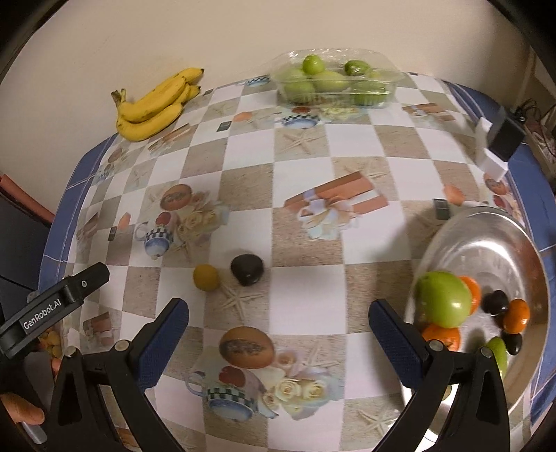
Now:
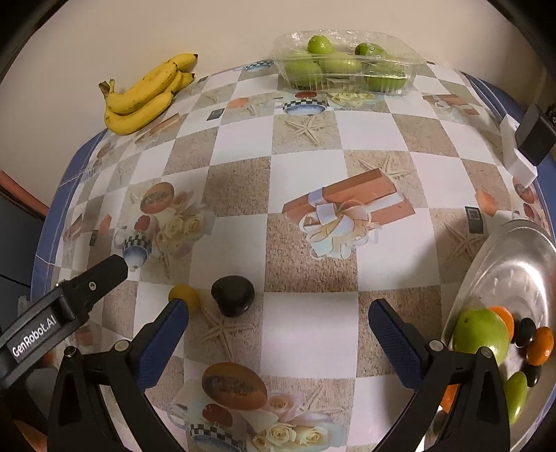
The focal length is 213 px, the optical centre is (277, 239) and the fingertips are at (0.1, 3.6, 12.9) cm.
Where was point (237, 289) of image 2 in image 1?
[251, 264]
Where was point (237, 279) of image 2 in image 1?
[250, 256]
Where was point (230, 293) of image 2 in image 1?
[246, 266]
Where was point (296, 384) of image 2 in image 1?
[298, 341]
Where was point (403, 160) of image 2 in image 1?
[380, 164]
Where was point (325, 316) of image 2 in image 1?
[319, 284]
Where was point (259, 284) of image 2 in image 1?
[267, 261]
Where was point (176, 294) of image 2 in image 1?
[199, 273]
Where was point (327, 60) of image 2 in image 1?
[319, 82]
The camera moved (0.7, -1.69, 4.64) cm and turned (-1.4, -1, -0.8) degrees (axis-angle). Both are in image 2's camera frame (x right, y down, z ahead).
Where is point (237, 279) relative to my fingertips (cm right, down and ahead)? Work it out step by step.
In image 1: (250, 256)
Lens distortion: small
Without the rotation = (250, 256) rotated by (1.4, 1, 0.8) degrees = (254, 250)
Disparity in y = 250 − 279 = -29 px
Pixels from centre = 250 − 239 = 11 px
Depth = (focal length × move down − pixels from centre × move ahead) / disparity = (213 × (-1.69) − 11 × 4.64) / (-29) = (-359.97 − 51.04) / (-29) = -411.01 / (-29) = 14.2 cm
Right of the camera = (x − centre x) × depth / focal length = (237 − 277) × 14.2 / 213 = -2.7 cm
Down from the camera = (y − centre y) × depth / focal length = (279 − 239) × 14.2 / 213 = 2.7 cm
Offset = (right, down, depth) − fingertips = (-2.7, 2.7, 14.2) − (0.1, 3.6, 12.9) = (-2.8, -0.9, 1.3) cm
Would the fingertips close on that exact spot? maybe
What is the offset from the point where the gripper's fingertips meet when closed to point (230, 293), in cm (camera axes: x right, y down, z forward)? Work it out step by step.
In image 1: (246, 266)
Lens distortion: small
Without the rotation = (246, 266) rotated by (1.4, 1, 0.8) degrees = (250, 260)
Disparity in y = 260 − 293 = -33 px
Pixels from centre = 260 − 239 = 21 px
Depth = (focal length × move down − pixels from centre × move ahead) / disparity = (213 × (-1.69) − 21 × 4.64) / (-33) = (-359.97 − 97.44) / (-33) = -457.41 / (-33) = 13.9 cm
Right of the camera = (x − centre x) × depth / focal length = (230 − 277) × 13.9 / 213 = -3.1 cm
Down from the camera = (y − centre y) × depth / focal length = (293 − 239) × 13.9 / 213 = 3.5 cm
Offset = (right, down, depth) − fingertips = (-3.1, 3.5, 13.9) − (0.1, 3.6, 12.9) = (-3.2, -0.1, 1.0) cm
Would the fingertips close on that exact spot? maybe
